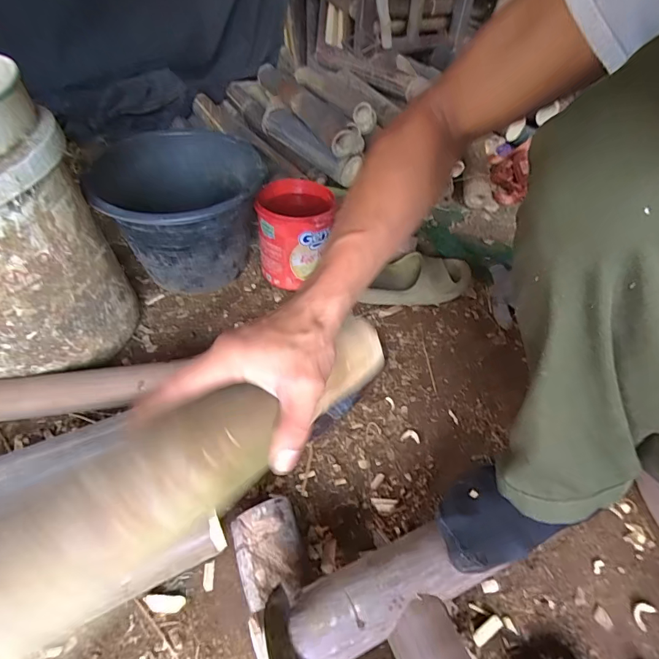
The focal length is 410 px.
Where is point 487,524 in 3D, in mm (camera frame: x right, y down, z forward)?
(156, 193, 403)

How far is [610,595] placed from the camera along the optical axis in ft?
1.527

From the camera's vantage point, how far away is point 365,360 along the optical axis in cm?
37.7

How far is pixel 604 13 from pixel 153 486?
1.140ft

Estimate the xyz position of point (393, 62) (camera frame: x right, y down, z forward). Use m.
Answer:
(0.231, -0.972, 1.487)

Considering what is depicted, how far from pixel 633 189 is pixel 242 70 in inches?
91.62

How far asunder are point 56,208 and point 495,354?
2.221 feet

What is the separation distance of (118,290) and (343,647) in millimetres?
557

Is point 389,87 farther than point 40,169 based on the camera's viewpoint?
Yes

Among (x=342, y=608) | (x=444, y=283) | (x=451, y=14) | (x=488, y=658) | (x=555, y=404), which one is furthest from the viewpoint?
(x=451, y=14)

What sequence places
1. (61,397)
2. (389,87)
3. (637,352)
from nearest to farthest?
(637,352)
(61,397)
(389,87)

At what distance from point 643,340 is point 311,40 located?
246.5 centimetres

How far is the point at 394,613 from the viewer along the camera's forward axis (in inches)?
14.47

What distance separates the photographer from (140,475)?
209 millimetres

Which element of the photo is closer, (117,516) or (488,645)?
(117,516)

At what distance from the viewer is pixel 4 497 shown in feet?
1.475

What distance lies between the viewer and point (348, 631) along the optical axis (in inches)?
13.80

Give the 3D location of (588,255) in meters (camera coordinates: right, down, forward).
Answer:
(0.123, -0.035, 0.194)

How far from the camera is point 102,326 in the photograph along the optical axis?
61.4cm

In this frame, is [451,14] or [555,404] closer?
[555,404]

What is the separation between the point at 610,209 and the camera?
178 millimetres

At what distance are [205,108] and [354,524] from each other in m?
1.003

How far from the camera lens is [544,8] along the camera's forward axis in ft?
0.852
